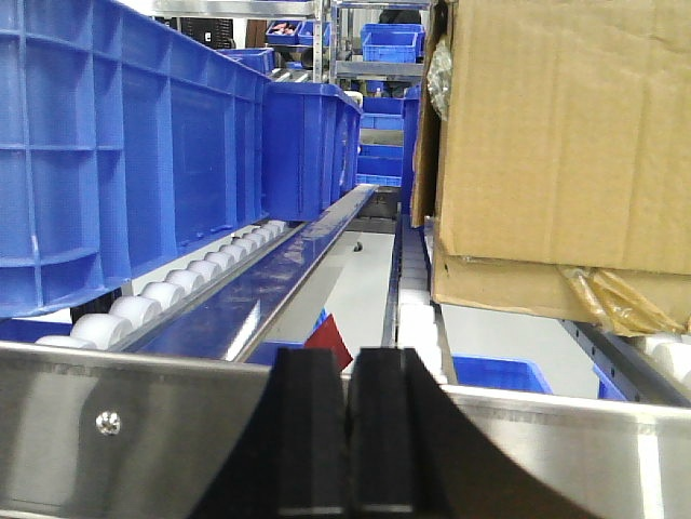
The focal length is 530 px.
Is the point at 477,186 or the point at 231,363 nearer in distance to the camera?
the point at 231,363

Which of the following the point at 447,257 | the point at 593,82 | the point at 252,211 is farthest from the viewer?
the point at 252,211

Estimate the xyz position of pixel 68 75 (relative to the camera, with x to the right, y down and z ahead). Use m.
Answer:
(-0.135, -0.083, 0.259)

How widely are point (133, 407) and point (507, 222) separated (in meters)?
0.23

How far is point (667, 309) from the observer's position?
12.47 inches

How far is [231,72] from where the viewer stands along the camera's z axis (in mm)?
494

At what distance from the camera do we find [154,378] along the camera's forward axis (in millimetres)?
180

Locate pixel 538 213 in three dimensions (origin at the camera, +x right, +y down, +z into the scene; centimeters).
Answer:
(11.5, -1.8, 31.5)

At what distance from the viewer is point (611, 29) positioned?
296 millimetres

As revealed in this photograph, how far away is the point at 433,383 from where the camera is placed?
0.10 meters

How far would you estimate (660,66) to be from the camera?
0.966ft

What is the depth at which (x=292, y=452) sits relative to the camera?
8.0 centimetres

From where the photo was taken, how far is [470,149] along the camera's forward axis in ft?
1.04

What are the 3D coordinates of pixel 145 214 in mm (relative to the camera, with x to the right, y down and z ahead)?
(-132, -20, 351)

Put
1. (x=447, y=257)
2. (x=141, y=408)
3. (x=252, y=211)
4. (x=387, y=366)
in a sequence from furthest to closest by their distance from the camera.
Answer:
(x=252, y=211), (x=447, y=257), (x=141, y=408), (x=387, y=366)

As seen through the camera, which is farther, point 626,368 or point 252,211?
point 252,211

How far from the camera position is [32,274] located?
0.834ft

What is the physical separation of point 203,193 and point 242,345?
0.26m

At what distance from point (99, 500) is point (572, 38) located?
314mm

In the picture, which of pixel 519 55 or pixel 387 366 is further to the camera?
pixel 519 55

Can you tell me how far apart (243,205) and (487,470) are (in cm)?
51.7

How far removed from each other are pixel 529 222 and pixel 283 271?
15.5cm
